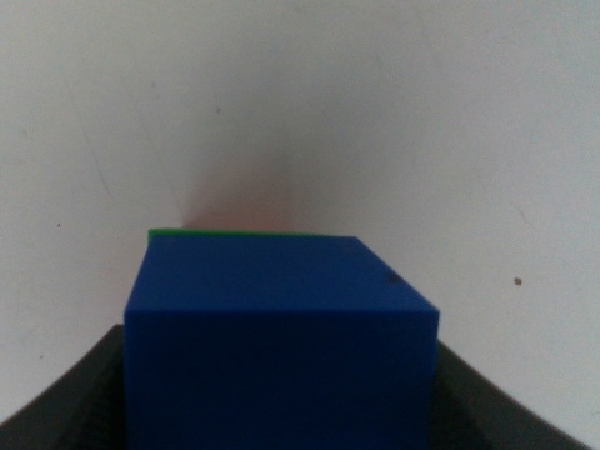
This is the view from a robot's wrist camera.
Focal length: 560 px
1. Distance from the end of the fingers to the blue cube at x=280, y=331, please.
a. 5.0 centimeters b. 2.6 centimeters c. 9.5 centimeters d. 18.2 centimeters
b. 2.6 centimeters
